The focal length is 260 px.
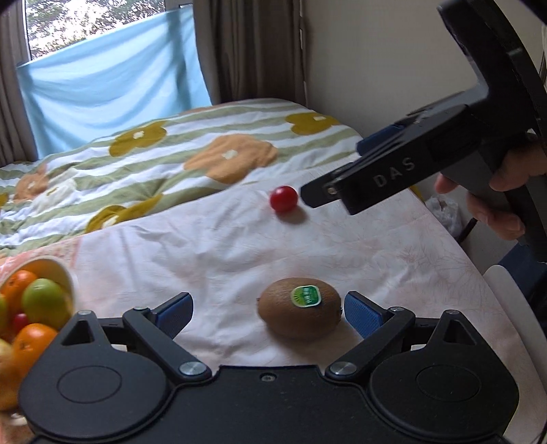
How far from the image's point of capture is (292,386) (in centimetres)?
5.6

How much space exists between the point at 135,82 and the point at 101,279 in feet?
4.474

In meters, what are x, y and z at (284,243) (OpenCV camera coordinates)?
(0.016, 0.006, 0.260)

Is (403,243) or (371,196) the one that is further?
(403,243)

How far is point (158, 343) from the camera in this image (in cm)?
7.3

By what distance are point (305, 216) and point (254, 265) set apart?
88mm

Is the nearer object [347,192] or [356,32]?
[347,192]

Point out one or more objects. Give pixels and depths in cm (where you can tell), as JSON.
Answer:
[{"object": "window", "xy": [85, 30]}, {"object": "brown fuzzy kiwi", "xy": [299, 312], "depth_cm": 17.3}]

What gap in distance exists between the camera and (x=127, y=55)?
3.128 ft

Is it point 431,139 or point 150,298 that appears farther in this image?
point 150,298

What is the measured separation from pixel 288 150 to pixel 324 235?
0.564 m

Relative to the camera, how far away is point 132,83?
107.8cm

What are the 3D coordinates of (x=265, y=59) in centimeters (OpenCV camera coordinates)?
(-1.2, -96.6, 114.2)

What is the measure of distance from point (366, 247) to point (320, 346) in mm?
118

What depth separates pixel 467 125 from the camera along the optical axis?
8.0cm

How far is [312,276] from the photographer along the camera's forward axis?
230 mm

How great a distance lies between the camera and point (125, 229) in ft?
0.925

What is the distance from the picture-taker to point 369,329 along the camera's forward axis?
0.108m
